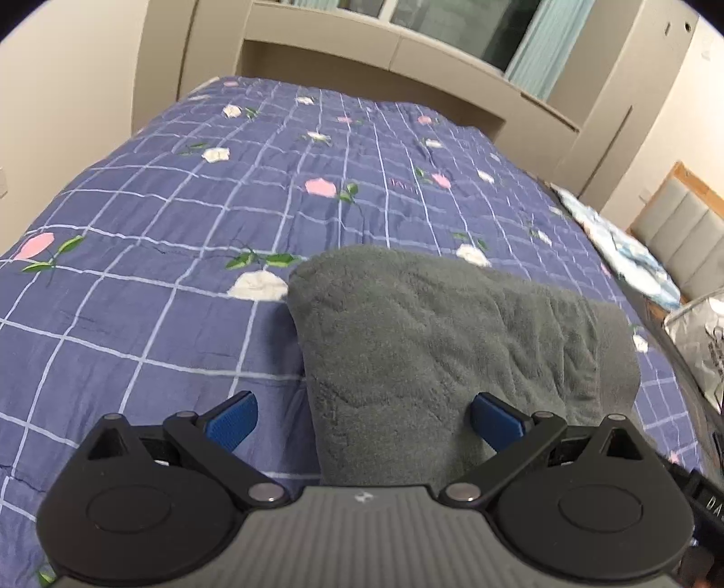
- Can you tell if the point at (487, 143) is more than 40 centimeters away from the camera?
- Yep
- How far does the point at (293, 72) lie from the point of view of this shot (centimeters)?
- About 137.1 centimeters
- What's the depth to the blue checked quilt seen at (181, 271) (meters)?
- About 0.244 meters
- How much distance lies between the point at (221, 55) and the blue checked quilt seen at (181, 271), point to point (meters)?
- About 1.458 meters
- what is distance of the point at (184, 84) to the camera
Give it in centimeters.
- About 111.3 centimeters
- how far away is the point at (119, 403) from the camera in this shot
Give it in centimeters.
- About 15.7 centimeters
